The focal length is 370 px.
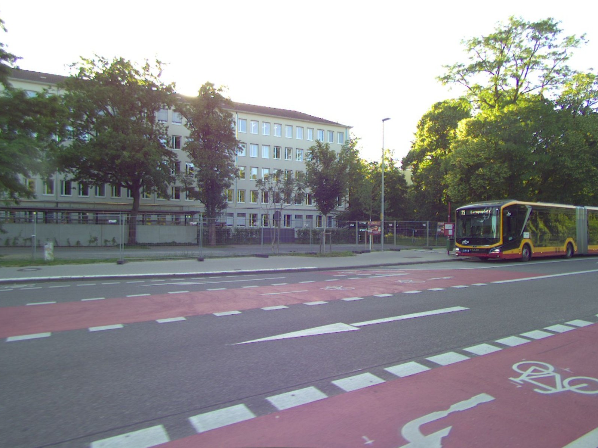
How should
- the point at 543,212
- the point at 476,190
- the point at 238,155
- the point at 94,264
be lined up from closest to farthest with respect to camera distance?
the point at 94,264 → the point at 543,212 → the point at 476,190 → the point at 238,155

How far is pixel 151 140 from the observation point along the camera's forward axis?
29596mm

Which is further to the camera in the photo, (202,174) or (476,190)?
(476,190)

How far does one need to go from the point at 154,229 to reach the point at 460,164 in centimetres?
3166

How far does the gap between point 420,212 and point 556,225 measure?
1047 inches

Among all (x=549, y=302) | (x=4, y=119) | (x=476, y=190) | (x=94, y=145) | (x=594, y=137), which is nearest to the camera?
(x=549, y=302)

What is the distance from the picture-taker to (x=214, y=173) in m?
34.7

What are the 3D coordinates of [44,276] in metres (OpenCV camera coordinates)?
(-8.31, 1.65, 11.55)

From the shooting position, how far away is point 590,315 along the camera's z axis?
6627 mm

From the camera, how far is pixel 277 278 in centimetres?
1131

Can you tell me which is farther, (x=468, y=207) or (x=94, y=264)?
(x=468, y=207)

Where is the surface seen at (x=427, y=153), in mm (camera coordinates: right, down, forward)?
(17102, -9049, 50243)

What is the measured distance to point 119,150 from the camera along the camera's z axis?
28.9 m

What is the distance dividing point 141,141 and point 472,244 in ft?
85.0

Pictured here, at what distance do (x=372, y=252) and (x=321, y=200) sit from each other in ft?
13.9

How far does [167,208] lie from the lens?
38.3 m

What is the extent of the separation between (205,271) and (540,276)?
11.2m

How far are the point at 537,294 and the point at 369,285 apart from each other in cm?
377

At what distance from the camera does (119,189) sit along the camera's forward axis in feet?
146

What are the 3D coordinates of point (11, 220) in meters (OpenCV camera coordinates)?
(-26.05, -0.27, 31.84)

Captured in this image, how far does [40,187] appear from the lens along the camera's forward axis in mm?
40801

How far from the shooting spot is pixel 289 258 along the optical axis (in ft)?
58.1

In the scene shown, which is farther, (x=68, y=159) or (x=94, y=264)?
(x=68, y=159)
